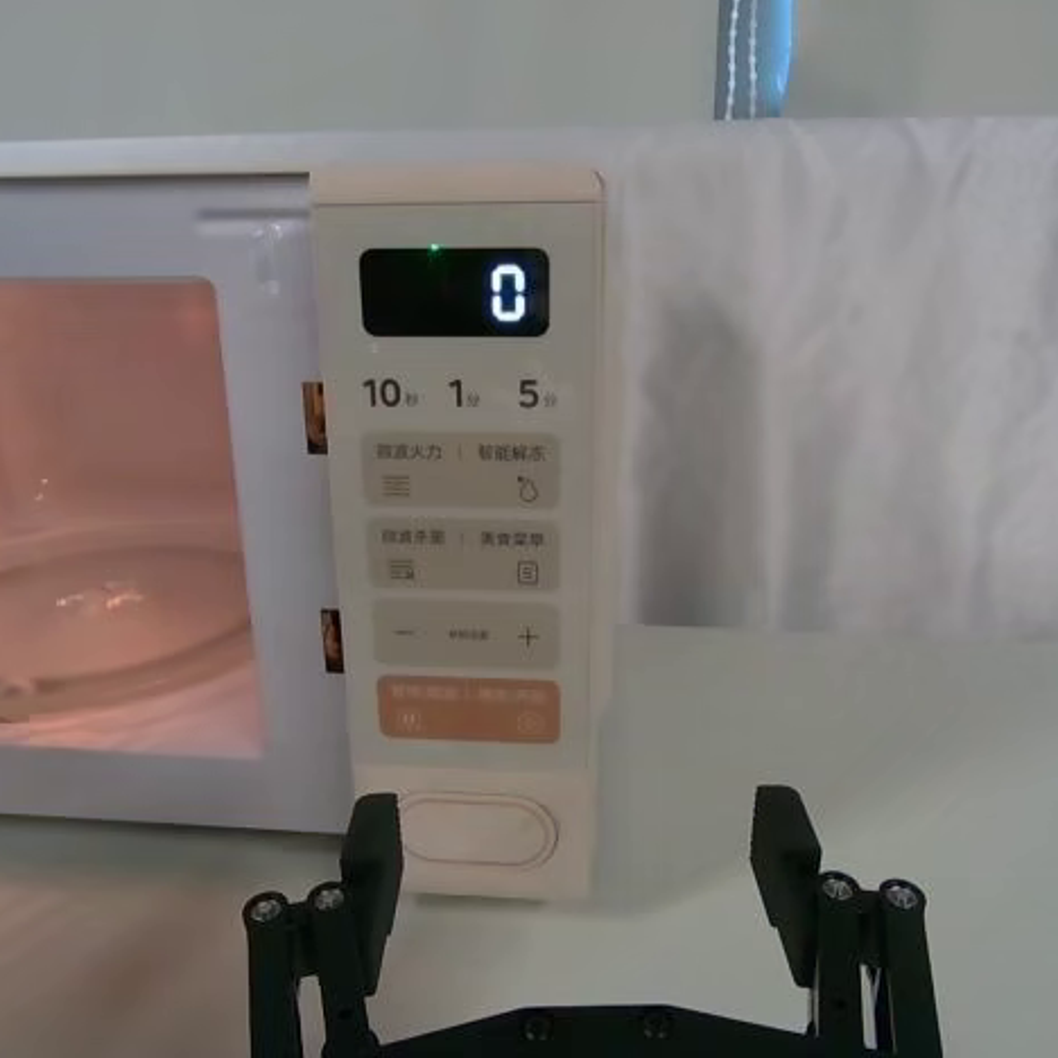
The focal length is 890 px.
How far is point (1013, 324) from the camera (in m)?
0.568
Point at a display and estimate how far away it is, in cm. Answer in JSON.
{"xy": [457, 290], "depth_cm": 24.7}
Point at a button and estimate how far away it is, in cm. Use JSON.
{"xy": [473, 837], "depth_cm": 30.4}
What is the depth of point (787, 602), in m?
0.639
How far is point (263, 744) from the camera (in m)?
0.329
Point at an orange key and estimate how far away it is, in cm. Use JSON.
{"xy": [471, 706], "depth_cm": 28.7}
